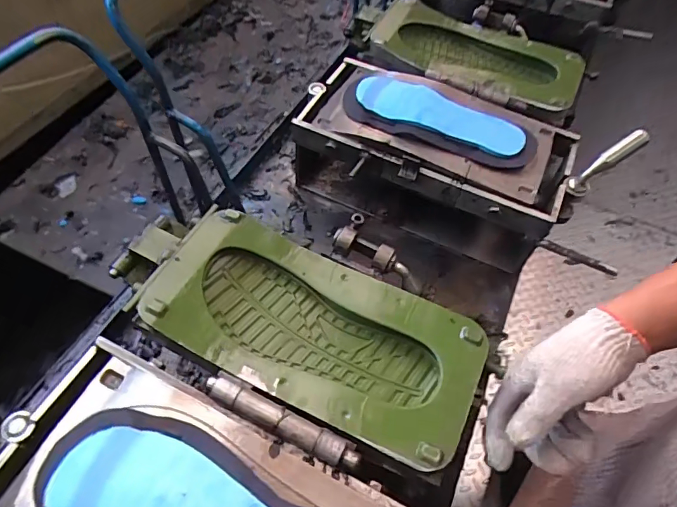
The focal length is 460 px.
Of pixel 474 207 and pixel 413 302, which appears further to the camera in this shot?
pixel 474 207

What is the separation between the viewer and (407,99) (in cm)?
65.7

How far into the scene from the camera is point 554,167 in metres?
0.741

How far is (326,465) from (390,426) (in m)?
0.077

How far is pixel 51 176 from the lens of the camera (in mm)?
969

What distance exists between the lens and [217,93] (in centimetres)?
107.7

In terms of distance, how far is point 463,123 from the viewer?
2.110 ft

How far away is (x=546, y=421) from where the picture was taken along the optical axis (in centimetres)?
35.9

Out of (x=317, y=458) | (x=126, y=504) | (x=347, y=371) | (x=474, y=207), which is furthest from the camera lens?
(x=474, y=207)

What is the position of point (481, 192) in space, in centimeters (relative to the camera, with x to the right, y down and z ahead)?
(19.3, -8.2, 62.5)

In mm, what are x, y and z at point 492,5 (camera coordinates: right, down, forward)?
(284, -459, 855)

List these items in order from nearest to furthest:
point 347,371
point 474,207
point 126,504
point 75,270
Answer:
point 126,504 < point 347,371 < point 474,207 < point 75,270

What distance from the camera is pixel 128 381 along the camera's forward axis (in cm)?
44.8

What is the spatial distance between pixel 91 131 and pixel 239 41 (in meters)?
0.416

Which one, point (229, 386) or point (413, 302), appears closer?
point (229, 386)

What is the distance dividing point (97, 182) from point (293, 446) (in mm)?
768

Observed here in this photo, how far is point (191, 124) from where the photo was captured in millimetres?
552

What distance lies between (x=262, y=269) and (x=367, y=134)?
0.254 m

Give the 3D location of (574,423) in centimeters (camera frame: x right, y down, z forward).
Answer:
(20.6, 14.8, 40.3)

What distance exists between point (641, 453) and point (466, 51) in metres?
0.697

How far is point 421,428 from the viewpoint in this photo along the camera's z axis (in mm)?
459

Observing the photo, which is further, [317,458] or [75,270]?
[75,270]

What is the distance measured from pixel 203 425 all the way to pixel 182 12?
1042mm
